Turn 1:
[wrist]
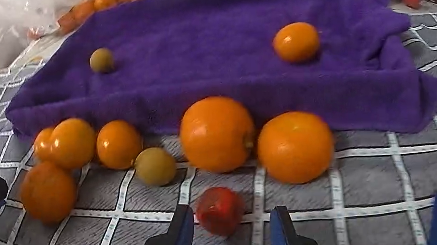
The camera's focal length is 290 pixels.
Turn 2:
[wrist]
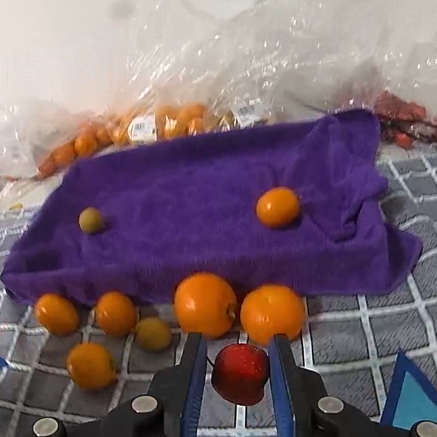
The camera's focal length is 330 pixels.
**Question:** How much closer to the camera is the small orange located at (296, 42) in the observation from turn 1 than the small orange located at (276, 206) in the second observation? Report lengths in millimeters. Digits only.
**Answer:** 59

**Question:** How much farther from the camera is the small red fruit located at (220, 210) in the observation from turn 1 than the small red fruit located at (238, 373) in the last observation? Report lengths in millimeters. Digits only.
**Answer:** 26

